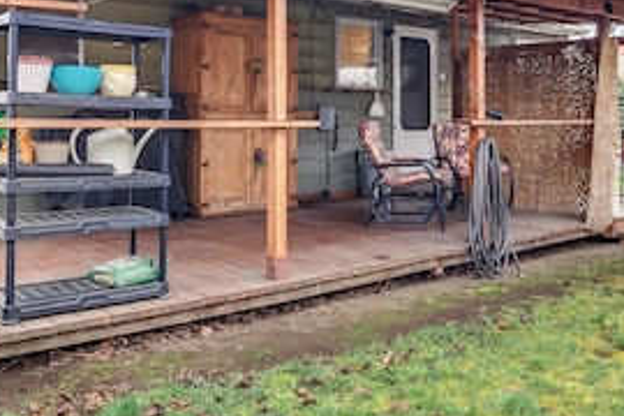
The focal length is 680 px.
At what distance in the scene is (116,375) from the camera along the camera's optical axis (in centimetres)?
315

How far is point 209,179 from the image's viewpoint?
669 cm

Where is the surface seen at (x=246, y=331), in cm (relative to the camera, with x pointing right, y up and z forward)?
(-37, -66, 385)

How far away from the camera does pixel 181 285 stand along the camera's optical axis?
13.2ft

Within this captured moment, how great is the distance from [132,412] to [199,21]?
14.3 feet

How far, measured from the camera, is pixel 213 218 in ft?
21.9

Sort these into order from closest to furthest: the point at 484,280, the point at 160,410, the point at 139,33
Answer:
1. the point at 160,410
2. the point at 139,33
3. the point at 484,280

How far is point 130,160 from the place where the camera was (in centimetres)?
384

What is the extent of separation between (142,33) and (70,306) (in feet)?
4.72

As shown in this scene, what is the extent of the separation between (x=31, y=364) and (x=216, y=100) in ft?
12.2

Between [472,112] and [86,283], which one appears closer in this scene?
[86,283]

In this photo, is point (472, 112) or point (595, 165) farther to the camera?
point (595, 165)

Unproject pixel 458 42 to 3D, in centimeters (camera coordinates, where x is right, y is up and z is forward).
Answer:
(175, 202, 812)

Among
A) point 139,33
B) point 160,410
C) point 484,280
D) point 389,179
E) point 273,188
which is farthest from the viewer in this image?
point 389,179

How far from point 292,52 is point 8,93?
13.8 feet

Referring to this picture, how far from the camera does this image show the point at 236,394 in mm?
2966

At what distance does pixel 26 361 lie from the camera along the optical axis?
324 cm

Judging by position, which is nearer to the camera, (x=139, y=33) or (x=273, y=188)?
(x=139, y=33)

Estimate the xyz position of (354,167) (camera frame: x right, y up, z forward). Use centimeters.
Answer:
(50, 53, 832)

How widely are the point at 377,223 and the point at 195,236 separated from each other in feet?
5.85

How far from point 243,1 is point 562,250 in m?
3.92

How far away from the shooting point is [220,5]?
6.57m

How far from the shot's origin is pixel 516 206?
7539 mm
